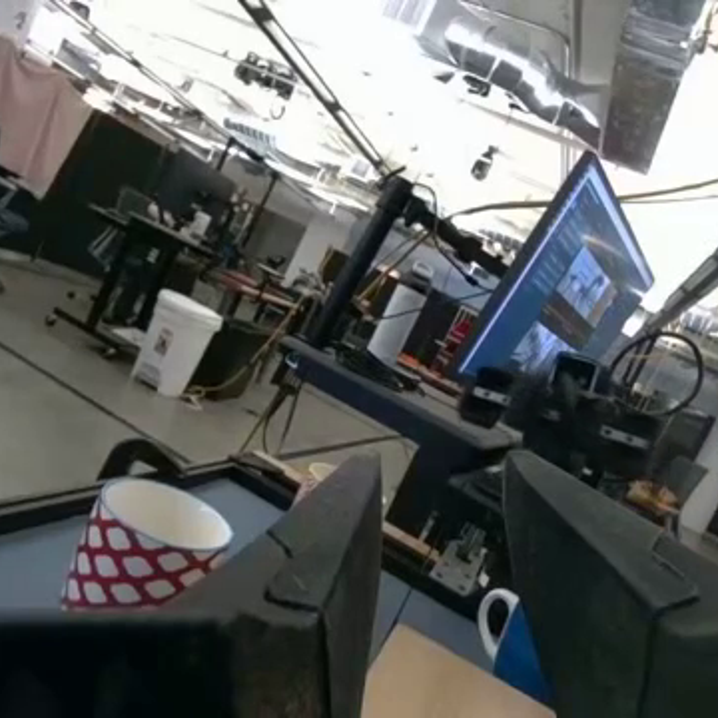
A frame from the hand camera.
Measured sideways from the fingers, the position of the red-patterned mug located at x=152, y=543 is 14.0cm to the left.
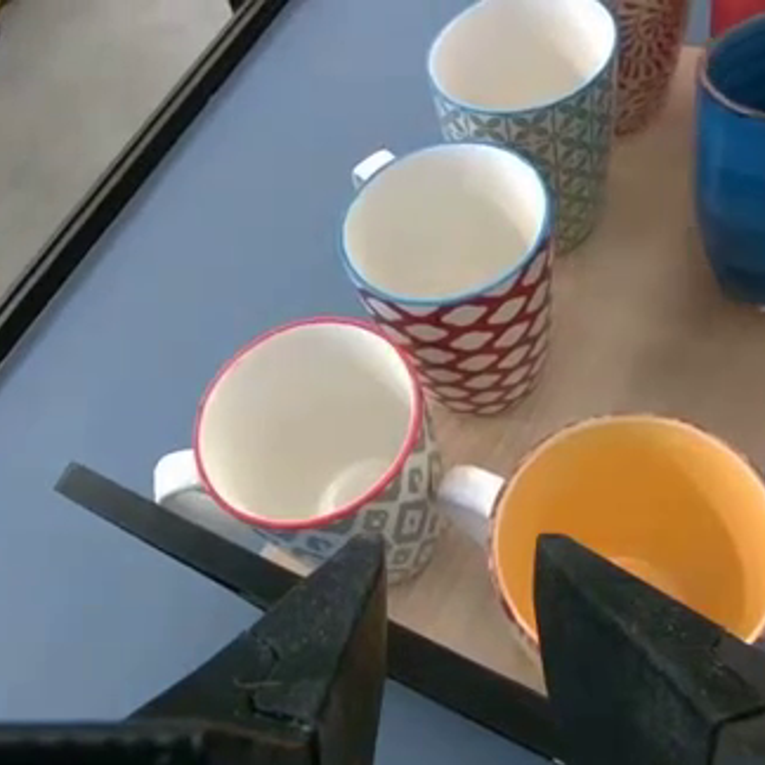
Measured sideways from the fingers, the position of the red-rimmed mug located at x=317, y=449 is 4.3cm to the left.
